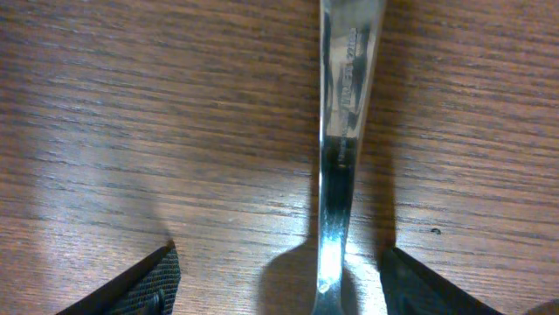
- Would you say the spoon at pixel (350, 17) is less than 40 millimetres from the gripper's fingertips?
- no
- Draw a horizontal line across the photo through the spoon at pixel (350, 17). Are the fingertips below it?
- yes
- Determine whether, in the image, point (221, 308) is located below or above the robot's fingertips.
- below
